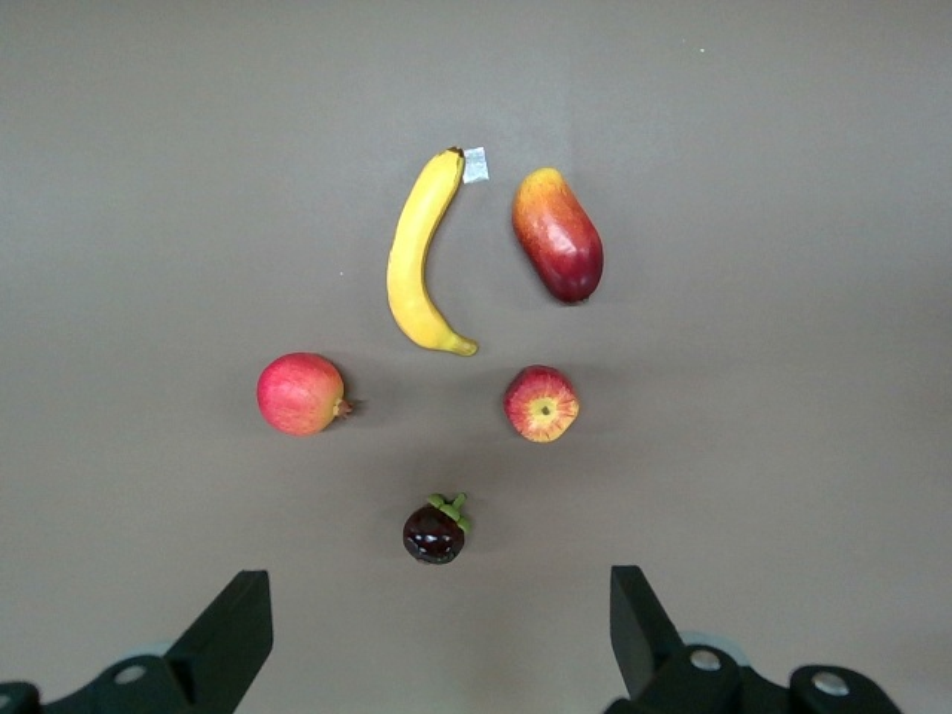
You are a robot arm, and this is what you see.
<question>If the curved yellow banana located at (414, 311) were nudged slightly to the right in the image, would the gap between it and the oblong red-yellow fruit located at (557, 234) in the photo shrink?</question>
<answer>yes</answer>
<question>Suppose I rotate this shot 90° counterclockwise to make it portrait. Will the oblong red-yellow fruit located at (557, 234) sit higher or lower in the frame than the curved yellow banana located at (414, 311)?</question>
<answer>higher</answer>
